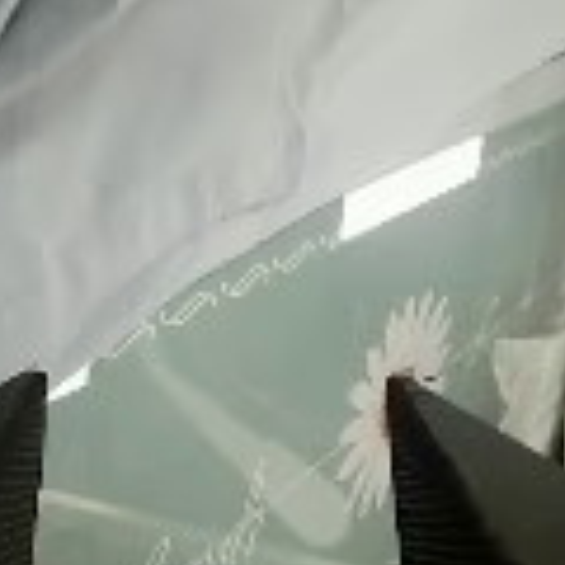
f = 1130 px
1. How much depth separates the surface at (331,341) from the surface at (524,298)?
By about 21.6 cm.
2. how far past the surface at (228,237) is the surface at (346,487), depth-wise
Roughly 15.4 cm farther from the camera.
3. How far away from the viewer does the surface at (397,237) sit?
52.7 cm or so.
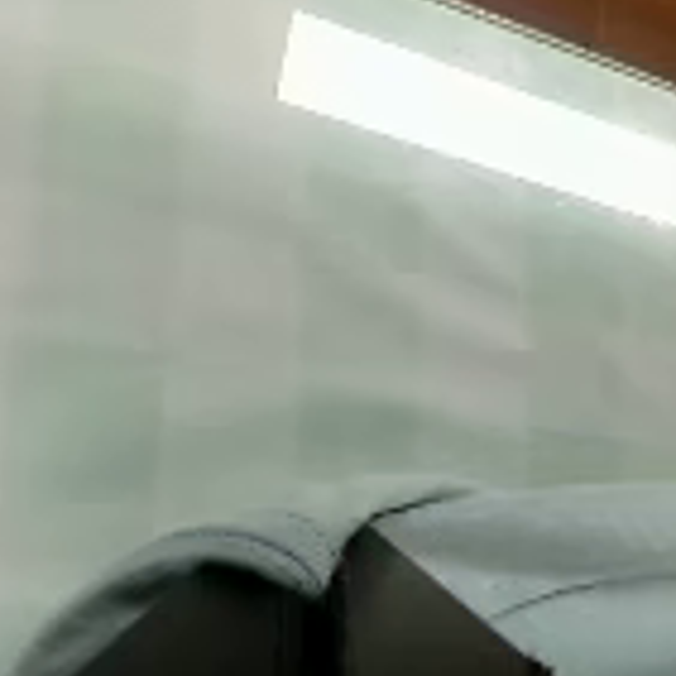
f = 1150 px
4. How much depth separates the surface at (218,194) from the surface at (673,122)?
By about 10.1 cm.
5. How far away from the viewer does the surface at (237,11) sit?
32.9 cm or so.
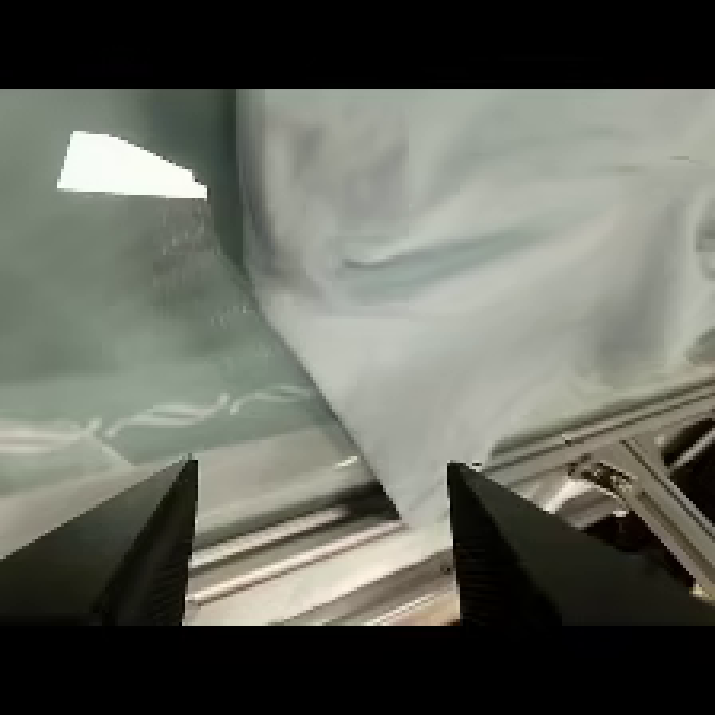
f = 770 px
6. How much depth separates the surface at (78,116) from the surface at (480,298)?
By about 12.5 cm.
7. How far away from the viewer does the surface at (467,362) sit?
28.1 cm or so.
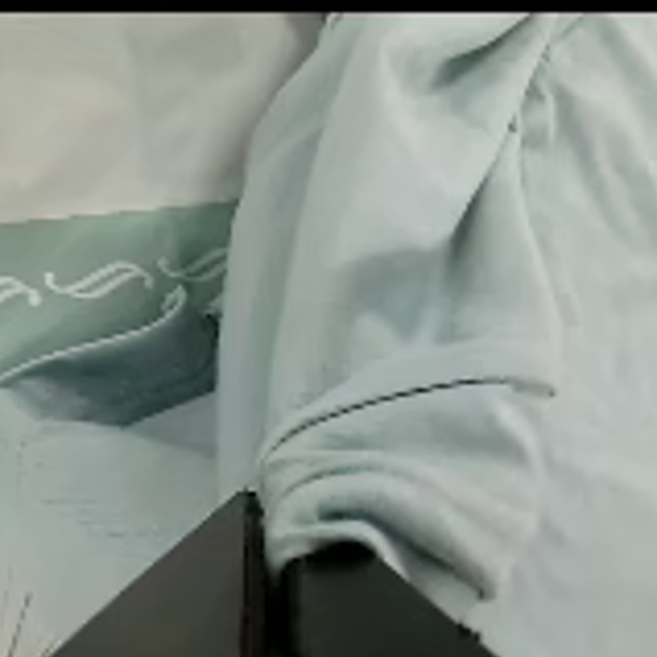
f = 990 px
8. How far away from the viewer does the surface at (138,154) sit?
28.6 cm or so.
